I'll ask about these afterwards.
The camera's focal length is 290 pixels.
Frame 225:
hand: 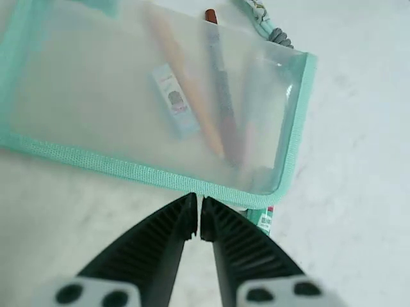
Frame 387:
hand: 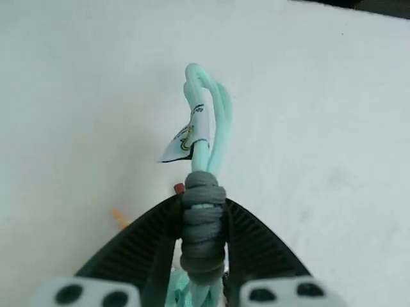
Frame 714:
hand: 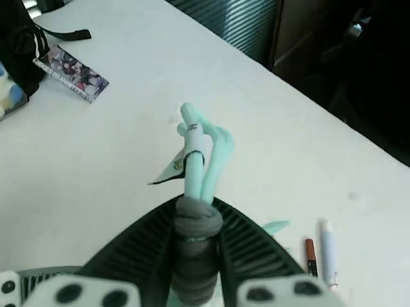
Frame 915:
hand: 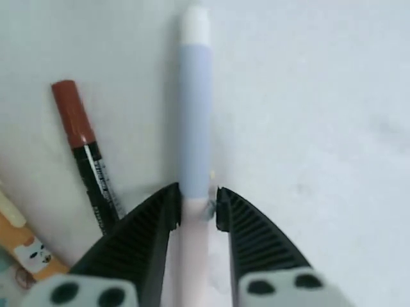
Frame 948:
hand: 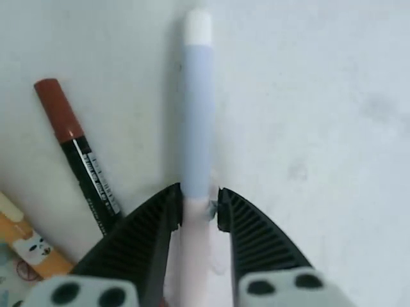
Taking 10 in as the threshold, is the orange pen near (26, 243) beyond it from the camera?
no

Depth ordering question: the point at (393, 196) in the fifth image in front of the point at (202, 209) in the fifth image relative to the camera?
no

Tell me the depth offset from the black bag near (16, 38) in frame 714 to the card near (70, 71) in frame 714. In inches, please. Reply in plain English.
Roughly 2.4 in farther from the camera.

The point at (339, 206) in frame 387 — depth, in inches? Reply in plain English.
10.3 in.

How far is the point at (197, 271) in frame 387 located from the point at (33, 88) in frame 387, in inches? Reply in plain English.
Just about 10.7 in.

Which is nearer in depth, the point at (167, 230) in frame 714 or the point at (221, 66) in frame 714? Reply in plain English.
The point at (167, 230) in frame 714 is closer.

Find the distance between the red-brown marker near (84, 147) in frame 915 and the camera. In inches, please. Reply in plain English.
It's roughly 5.2 in from the lens.

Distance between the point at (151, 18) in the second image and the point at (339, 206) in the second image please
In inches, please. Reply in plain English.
Roughly 10.3 in.

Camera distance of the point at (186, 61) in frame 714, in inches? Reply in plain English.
Close to 20.1 in.

